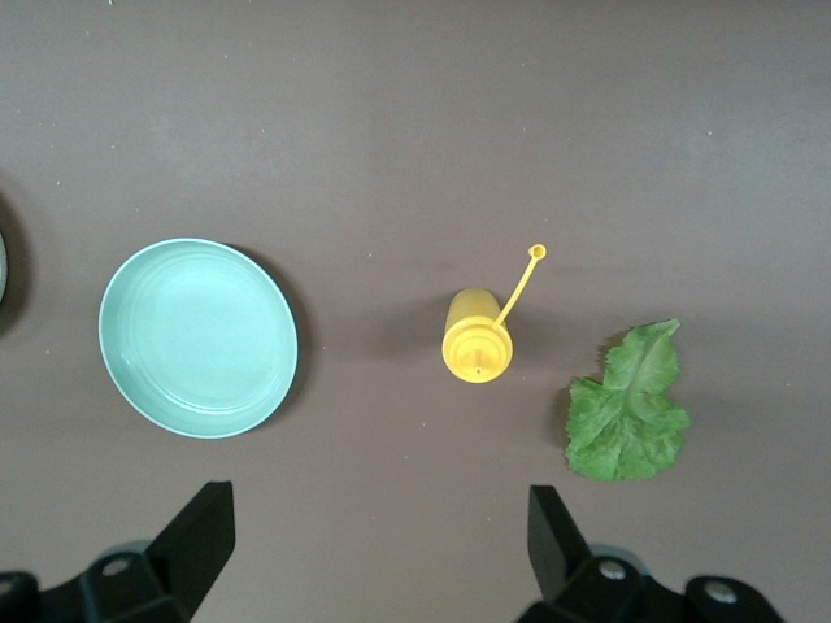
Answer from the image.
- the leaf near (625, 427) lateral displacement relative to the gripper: 21.1 centimeters right
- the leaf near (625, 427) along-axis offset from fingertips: 30.6 centimeters
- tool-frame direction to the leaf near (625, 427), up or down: down
